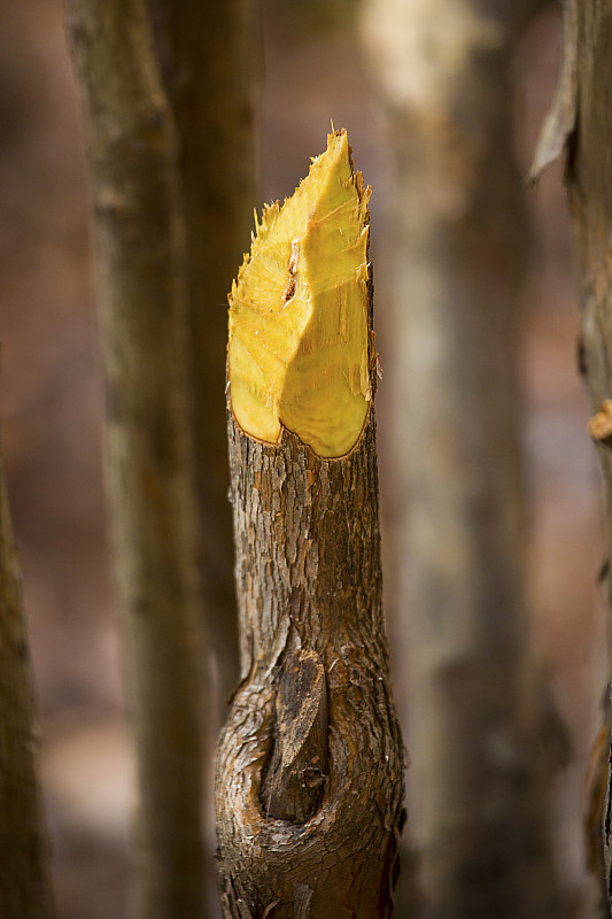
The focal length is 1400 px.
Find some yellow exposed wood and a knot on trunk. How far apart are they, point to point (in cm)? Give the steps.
Yellow exposed wood: pixel (307, 313), depth ≈ 42.0 cm
Knot on trunk: pixel (299, 741), depth ≈ 43.5 cm
Gap across the image ≈ 13.2 cm
Depth gap = 43.5 - 42.0 = 1.5 cm
Total distance = sqrt(gap across the image^2 + depth gap^2) = sqrt(13.2^2 + 1.5^2) = 13.3 cm
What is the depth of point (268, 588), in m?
0.443
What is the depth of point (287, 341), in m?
0.423
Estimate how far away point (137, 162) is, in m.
0.572
